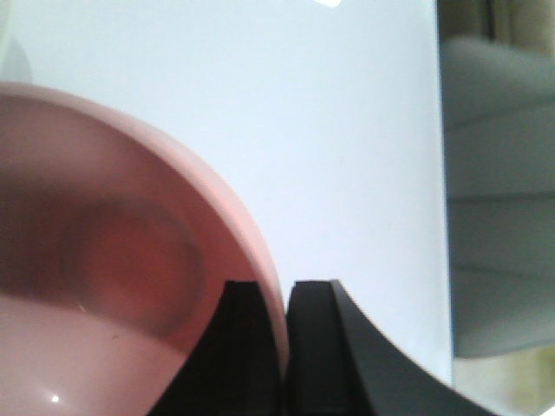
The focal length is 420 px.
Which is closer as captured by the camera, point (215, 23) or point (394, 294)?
point (215, 23)

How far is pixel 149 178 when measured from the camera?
139 millimetres

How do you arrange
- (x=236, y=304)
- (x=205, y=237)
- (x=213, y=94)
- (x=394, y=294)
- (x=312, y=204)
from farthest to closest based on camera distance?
1. (x=394, y=294)
2. (x=312, y=204)
3. (x=213, y=94)
4. (x=205, y=237)
5. (x=236, y=304)

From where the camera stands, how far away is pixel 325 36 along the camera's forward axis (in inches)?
21.00

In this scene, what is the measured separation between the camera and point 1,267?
140 millimetres

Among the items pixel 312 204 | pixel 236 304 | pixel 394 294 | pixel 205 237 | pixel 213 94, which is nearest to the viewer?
pixel 236 304

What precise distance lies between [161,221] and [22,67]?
283 millimetres

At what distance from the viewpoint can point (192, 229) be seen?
0.15m

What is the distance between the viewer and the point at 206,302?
14.9 centimetres

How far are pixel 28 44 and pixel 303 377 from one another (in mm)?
381

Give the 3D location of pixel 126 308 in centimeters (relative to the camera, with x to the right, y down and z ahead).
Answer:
(-5.5, 3.9, 15.3)

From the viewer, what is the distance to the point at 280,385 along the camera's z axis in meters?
0.08

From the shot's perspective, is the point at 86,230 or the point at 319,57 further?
the point at 319,57

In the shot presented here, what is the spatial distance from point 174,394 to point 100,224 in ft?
0.30

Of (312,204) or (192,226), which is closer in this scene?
(192,226)

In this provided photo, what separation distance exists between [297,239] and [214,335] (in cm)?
36.6

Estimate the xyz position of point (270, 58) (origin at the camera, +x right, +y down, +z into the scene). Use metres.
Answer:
(-0.012, -0.158, 0.480)

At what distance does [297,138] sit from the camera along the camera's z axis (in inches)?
18.79

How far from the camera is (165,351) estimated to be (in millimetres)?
151

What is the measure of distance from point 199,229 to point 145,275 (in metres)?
0.03

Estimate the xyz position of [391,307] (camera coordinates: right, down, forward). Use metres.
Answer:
(0.131, 0.129, 0.507)

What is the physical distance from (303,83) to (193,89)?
0.457 ft

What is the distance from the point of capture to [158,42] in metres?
0.41
